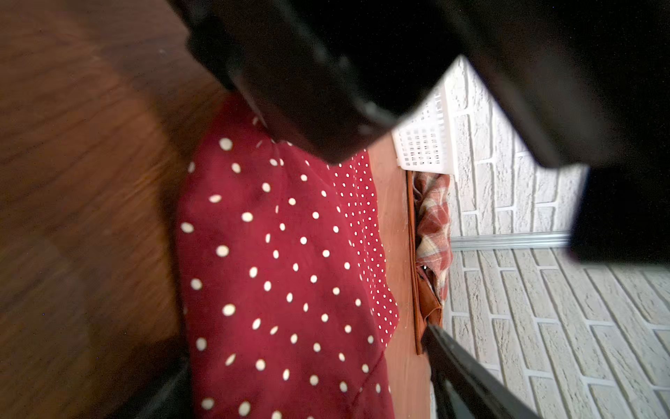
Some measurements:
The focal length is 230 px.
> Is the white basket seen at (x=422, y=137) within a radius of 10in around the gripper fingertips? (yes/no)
No
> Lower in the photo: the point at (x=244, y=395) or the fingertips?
The point at (x=244, y=395)
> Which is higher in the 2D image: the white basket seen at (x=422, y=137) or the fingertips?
The white basket seen at (x=422, y=137)
